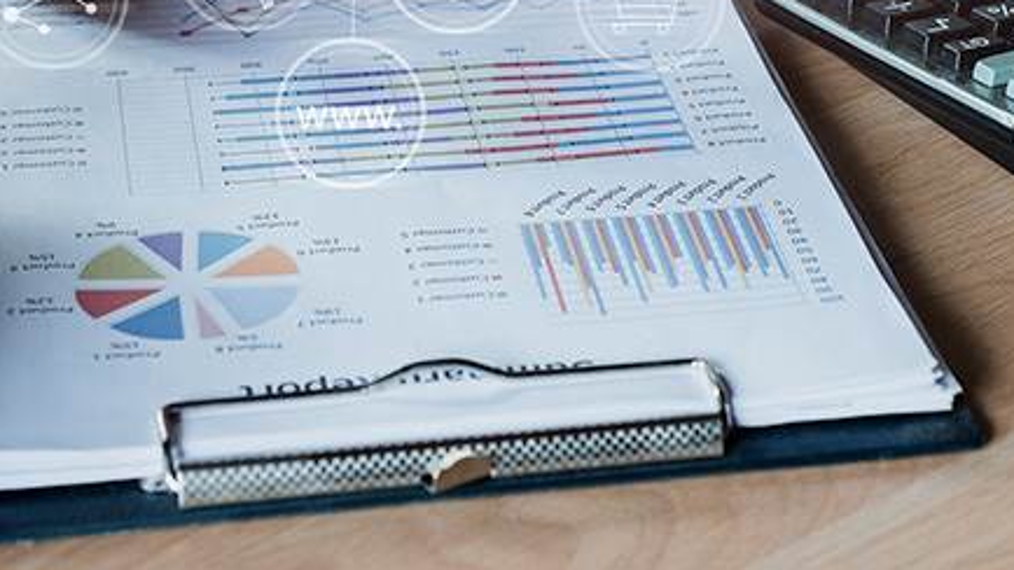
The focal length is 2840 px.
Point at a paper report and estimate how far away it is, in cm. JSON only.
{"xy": [353, 190], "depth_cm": 66.0}
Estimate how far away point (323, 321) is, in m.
0.616
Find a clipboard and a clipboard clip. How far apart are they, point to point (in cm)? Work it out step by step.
Clipboard: at (426, 461), depth ≈ 58.7 cm
Clipboard clip: at (440, 431), depth ≈ 58.8 cm
Difference in the image plane ≈ 0.7 cm
Depth difference = 58.8 − 58.7 = 0.1 cm
Straight-line distance = √(difference in the image plane² + depth difference²) = √(0.7² + 0.1²) = 0.7 cm
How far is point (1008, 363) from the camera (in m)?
0.623
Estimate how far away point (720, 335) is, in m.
0.614
